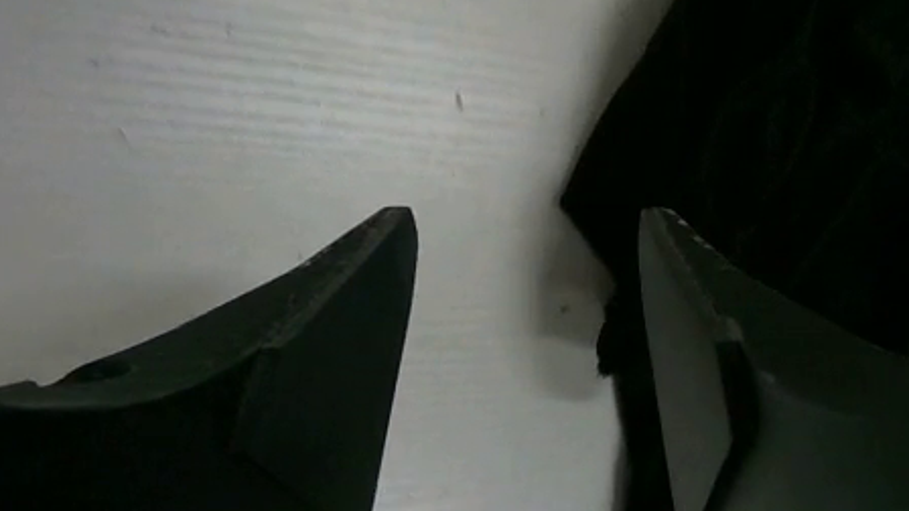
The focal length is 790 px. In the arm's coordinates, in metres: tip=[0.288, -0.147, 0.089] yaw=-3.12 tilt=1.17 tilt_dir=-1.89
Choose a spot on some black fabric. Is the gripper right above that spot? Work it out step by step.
Black fabric: pixel (788, 112)
Going straight down, the gripper lands at: (353, 241)
Offset right in the picture ≈ 0.170 m
Offset up in the picture ≈ 0.052 m
Picture right, in the arm's axes = (cos(yaw), sin(yaw)) = (cos(-3.12), sin(-3.12)) = (-1.000, -0.022)
Picture up, in the arm's axes = (-sin(yaw), cos(yaw)) = (0.022, -1.000)
Move = offset right * picture right + offset up * picture up = 0.170 * (-1.000, -0.022) + 0.052 * (0.022, -1.000) = (-0.169, -0.056) m
New position = tip + move = (0.288, -0.147) + (-0.169, -0.056) = (0.119, -0.203) m
Distance to move = sqrt((-0.169)^2 + (-0.056)^2) = 0.178 m
Lined up (within 0.02 m)? 0.178 >= 0.02, so no
